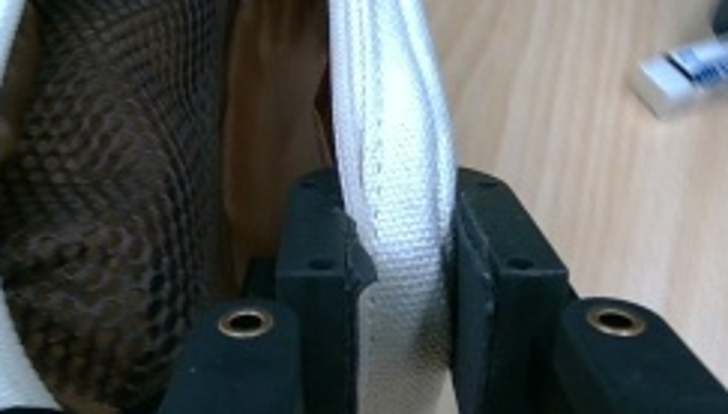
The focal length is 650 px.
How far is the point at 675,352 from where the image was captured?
7.0 centimetres

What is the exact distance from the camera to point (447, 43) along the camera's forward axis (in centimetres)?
25.6

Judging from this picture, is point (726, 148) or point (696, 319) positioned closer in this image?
point (696, 319)

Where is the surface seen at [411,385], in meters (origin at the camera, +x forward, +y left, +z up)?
(0.102, -0.008, -0.028)

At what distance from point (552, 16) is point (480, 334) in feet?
0.683

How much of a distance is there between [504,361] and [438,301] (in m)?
0.018

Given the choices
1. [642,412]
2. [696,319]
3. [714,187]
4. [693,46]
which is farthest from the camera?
[693,46]

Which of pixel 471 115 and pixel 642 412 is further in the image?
pixel 471 115

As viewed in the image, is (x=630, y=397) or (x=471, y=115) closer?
(x=630, y=397)

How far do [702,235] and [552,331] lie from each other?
0.449 ft

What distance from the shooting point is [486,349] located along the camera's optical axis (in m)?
0.084

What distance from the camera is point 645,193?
0.206 metres

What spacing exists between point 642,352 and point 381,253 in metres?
0.040

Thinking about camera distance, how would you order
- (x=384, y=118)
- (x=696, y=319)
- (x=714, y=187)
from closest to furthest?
(x=384, y=118) → (x=696, y=319) → (x=714, y=187)

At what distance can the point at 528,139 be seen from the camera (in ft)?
0.731

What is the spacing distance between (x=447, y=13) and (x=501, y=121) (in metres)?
0.063

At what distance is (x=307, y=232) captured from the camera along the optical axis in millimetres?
91

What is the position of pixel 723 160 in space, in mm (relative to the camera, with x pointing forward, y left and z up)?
(212, -116, 15)

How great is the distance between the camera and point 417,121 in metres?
0.102

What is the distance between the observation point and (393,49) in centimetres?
10.6

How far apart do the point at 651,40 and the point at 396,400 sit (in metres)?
0.204

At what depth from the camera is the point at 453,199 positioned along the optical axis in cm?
10.3

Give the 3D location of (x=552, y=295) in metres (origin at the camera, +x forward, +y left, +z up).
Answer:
(0.081, -0.023, -0.011)
